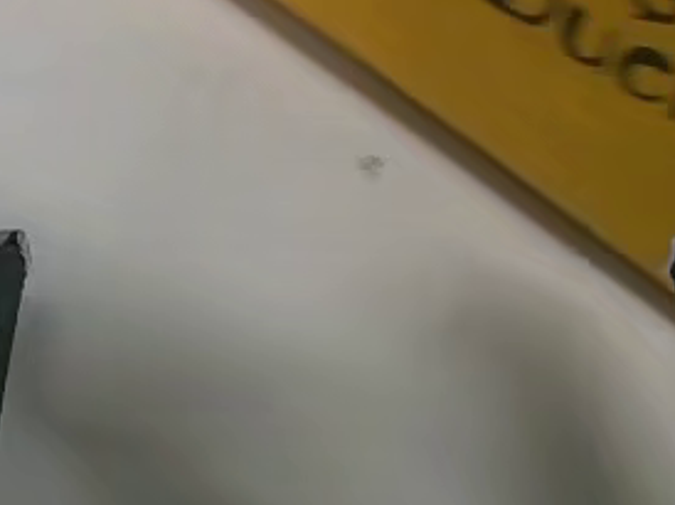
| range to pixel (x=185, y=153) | 14.4 cm. |
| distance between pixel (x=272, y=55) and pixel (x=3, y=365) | 7.4 cm. |
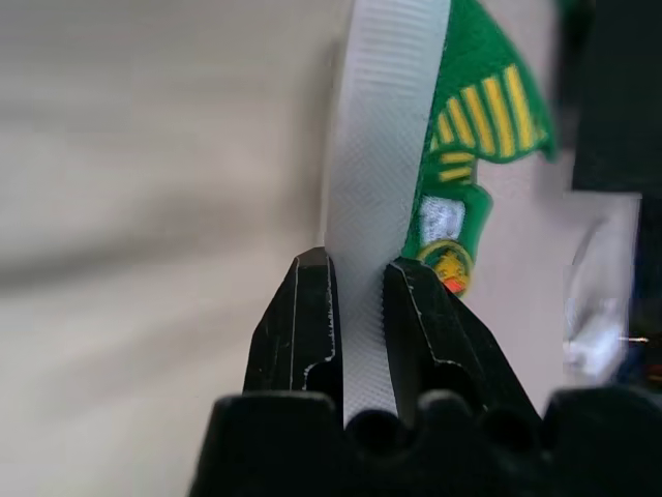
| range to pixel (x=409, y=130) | 9.1 cm. |
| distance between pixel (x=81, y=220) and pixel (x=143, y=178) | 1.9 cm. |
